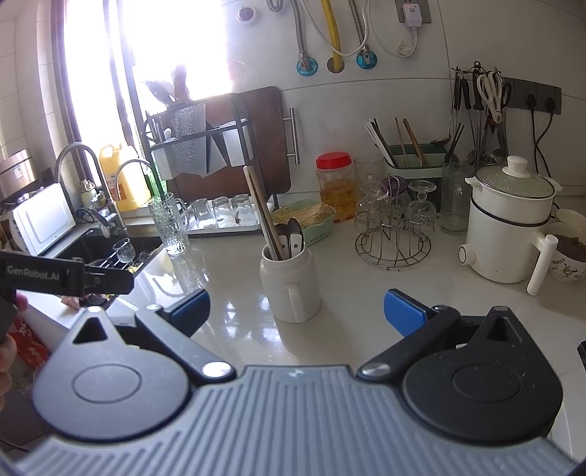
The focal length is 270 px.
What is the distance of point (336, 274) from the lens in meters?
0.53

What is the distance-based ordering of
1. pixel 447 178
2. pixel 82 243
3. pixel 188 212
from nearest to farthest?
pixel 447 178
pixel 188 212
pixel 82 243

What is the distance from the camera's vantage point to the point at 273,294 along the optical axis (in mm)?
415

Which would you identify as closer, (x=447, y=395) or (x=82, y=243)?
(x=447, y=395)

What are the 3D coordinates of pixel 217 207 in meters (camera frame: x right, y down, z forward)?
(-0.231, -0.063, 0.756)

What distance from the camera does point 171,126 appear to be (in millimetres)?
646

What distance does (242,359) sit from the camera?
0.38 m

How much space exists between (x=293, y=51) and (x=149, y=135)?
452 mm

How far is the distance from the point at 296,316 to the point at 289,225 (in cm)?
14.3

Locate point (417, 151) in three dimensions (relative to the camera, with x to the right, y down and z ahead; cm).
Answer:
(28.7, -18.8, 58.7)

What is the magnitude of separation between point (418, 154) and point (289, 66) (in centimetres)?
40.4

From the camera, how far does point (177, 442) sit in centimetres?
3.3

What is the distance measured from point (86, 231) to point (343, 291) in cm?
121.0

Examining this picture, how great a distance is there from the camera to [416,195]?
53.4 centimetres

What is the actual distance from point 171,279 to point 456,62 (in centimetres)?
91.7

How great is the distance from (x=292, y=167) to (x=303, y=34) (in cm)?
38.1

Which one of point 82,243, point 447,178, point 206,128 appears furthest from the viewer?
point 82,243

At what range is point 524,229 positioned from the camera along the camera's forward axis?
1.067ft

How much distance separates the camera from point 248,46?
618 millimetres

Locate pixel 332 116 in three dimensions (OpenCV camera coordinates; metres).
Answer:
(0.092, -0.301, 0.678)

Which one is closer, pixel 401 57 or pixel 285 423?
pixel 285 423

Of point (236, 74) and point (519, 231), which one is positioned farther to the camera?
point (236, 74)

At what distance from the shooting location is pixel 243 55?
2.081 ft
